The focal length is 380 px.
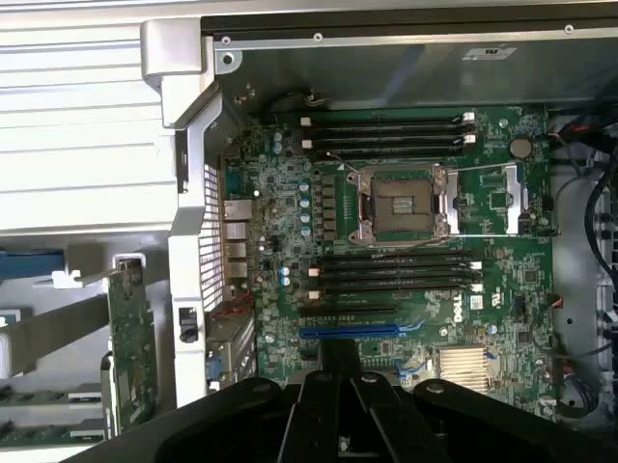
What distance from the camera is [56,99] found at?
1.246 ft

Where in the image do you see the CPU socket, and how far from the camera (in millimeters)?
(406, 203), 354 millimeters

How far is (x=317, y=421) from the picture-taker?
8.5 cm

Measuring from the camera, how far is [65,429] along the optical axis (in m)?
0.368

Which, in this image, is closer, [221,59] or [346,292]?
[221,59]

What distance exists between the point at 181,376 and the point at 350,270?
7.43 inches

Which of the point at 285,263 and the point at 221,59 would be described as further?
the point at 285,263

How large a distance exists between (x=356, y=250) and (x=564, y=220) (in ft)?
0.653

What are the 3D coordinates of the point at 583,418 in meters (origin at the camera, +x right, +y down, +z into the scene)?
(0.265, 0.176, 0.361)

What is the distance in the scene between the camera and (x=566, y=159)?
0.355m

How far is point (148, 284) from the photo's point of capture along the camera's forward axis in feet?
1.143

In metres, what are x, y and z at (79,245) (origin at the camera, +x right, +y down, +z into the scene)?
(-0.215, 0.009, 0.354)

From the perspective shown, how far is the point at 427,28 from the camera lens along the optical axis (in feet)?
0.695

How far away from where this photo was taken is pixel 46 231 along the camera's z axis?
0.382 m

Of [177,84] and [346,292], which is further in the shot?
[346,292]

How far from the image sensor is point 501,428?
0.084 metres

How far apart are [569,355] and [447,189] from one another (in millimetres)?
197

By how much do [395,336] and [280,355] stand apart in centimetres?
10.9
